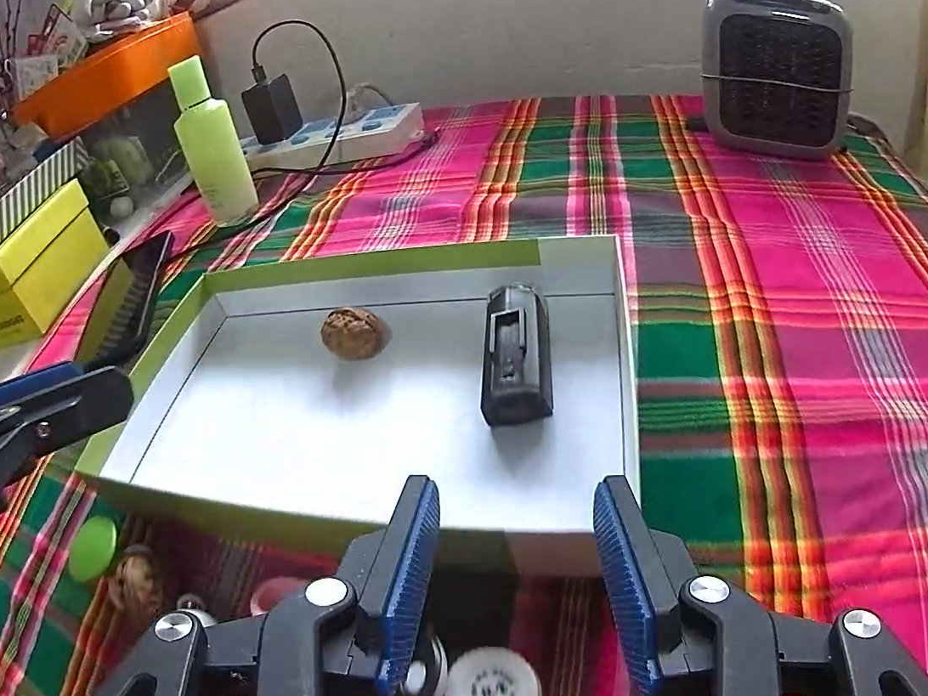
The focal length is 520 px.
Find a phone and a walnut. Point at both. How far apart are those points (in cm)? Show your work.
Phone: at (116, 332), depth ≈ 29.8 cm
Walnut: at (352, 332), depth ≈ 23.3 cm
Gap across the image ≈ 21.2 cm
Depth gap = 29.8 − 23.3 = 6.5 cm
Straight-line distance = √(gap across the image² + depth gap²) = √(21.2² + 6.5²) = 22.2 cm
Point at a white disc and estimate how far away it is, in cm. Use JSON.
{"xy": [494, 693], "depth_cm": 12.3}
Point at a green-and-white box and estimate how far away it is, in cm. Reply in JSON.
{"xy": [252, 436], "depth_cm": 22.3}
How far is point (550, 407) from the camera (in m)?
0.199
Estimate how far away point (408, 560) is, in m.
0.088
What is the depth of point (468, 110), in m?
0.496
